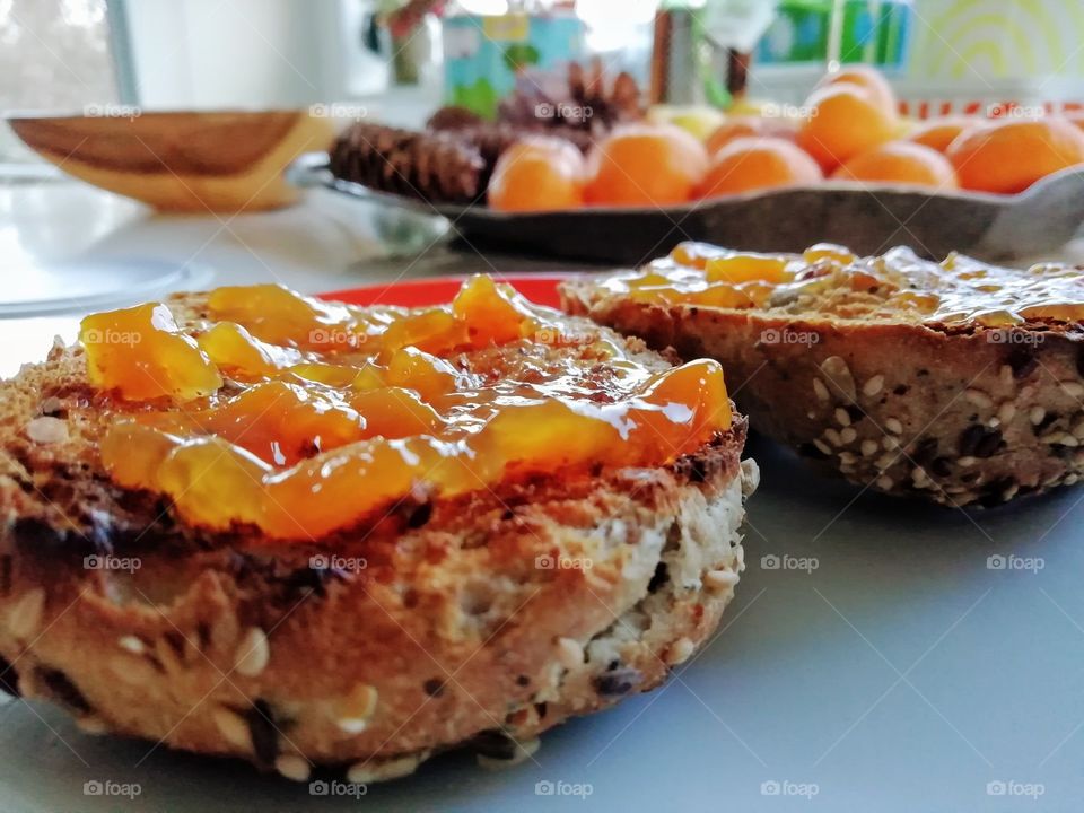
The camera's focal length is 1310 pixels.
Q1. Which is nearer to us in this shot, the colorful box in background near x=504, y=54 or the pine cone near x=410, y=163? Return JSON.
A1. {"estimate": "pine cone"}

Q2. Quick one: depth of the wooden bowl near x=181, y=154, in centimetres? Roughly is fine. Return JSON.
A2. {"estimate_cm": 88}

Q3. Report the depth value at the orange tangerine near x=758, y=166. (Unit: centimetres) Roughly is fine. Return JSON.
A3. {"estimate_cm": 72}

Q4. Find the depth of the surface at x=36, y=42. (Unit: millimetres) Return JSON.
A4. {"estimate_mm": 1139}

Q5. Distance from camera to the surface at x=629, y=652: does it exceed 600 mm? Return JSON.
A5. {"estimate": false}

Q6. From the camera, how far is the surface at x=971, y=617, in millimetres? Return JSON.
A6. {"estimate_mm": 480}

